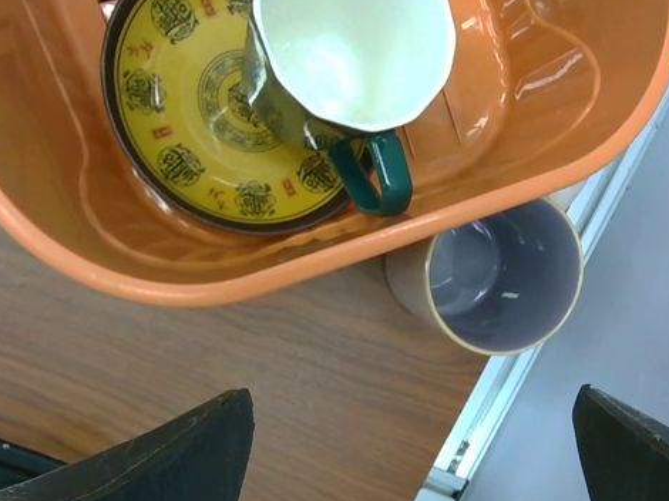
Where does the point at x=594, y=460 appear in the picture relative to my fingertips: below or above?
In the picture, the point at x=594, y=460 is below the fingertips.
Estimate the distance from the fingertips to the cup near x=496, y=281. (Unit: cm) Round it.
About 25 cm straight-line.
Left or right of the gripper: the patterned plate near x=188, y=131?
Left for the patterned plate near x=188, y=131.
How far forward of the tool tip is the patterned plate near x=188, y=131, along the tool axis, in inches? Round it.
8 in forward.
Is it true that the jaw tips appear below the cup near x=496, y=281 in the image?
Yes.
